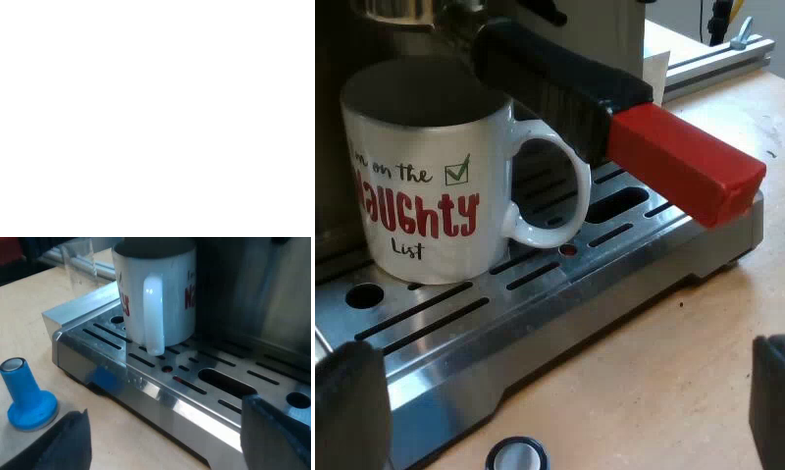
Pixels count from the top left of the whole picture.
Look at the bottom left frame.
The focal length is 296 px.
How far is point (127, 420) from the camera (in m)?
0.311
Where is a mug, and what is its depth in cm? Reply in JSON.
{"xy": [156, 290], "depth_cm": 24.5}
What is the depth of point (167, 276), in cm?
26.5
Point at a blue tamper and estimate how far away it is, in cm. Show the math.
Pixel: (26, 397)
Edges: (24, 359), (35, 429)
Size in pixels = sqrt((35 - 24)^2 + (429 - 359)^2) = 71 px
True size ≈ 7.3 cm
Distance from the camera = focal length * true size / size in pixels = 296 * 7.3 / 71 = 30.4 cm
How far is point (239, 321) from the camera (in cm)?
31.4
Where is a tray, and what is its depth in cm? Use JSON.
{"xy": [146, 382], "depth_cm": 27.5}
